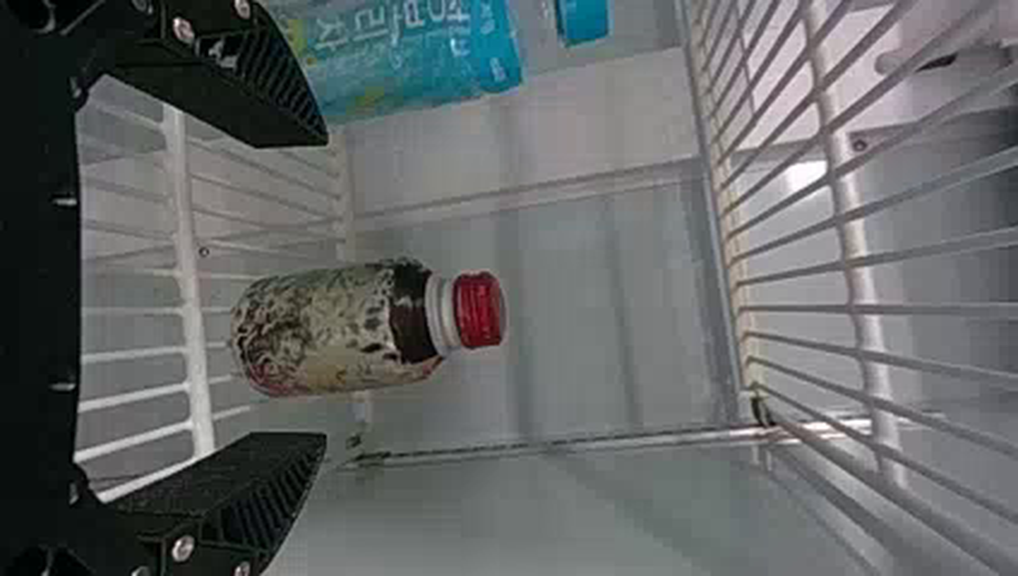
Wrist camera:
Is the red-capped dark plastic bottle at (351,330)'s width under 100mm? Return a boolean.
True

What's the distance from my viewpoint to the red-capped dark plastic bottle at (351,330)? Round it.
24cm.

